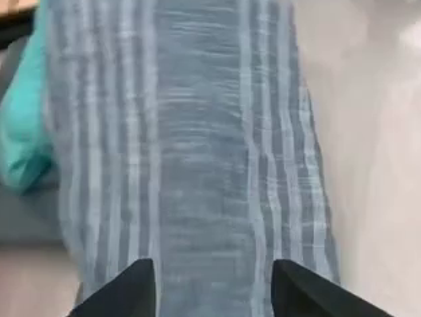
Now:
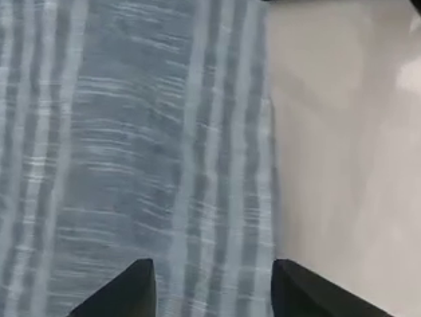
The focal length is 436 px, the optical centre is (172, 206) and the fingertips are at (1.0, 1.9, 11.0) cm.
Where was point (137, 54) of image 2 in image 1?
[198, 65]
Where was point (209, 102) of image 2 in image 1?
[260, 96]
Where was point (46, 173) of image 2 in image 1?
[142, 169]
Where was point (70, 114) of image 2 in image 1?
[156, 120]
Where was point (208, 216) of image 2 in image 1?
[272, 187]
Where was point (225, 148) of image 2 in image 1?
[277, 131]
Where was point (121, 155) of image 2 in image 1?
[201, 147]
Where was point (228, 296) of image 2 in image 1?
[296, 246]
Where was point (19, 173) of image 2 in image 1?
[119, 171]
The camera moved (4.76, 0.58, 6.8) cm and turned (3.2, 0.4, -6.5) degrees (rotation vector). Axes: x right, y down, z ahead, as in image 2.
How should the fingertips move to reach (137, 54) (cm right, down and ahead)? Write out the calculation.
In image 1: (198, 65)
Lens distortion: small
With the camera's turn undone = (198, 65) rotated by (-3.2, -0.4, 6.5) degrees = (209, 95)
Shift in x = 209 - 137 = 72 px
Pixels from centre = 209 - 172 = 37 px
Depth = (focal length * move right - pixels from centre * move ahead) / shift = (436 * 4.76 - 37 * 6.8) / 72 = (2075.36 - 251.6) / 72 = 1823.76 / 72 = 25.3 cm
Right of the camera = (x - centre x) * depth / focal length = (137 - 172) * 25.3 / 436 = -2.0 cm
Down from the camera = (y - centre y) * depth / focal length = (54 - 206) * 25.3 / 436 = -8.8 cm
Offset = (right, down, depth) - fingertips = (-2.0, -8.8, 25.3) - (1.0, 1.9, 11.0) = (-3.0, -10.7, 14.3) cm
Between the fingers? no
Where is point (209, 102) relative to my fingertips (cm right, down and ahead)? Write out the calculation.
In image 1: (260, 96)
Lens distortion: small
With the camera's turn undone = (260, 96) rotated by (-3.2, -0.4, 6.5) degrees = (266, 132)
Shift in x = 266 - 209 = 57 px
Pixels from centre = 266 - 172 = 94 px
Depth = (focal length * move right - pixels from centre * move ahead) / shift = (436 * 4.76 - 94 * 6.8) / 57 = (2075.36 - 639.2) / 57 = 1436.16 / 57 = 25.2 cm
Right of the camera = (x - centre x) * depth / focal length = (209 - 172) * 25.2 / 436 = 2.1 cm
Down from the camera = (y - centre y) * depth / focal length = (102 - 206) * 25.2 / 436 = -6.0 cm
Offset = (right, down, depth) - fingertips = (2.1, -6.0, 25.2) - (1.0, 1.9, 11.0) = (1.1, -7.9, 14.2) cm
Between the fingers? no
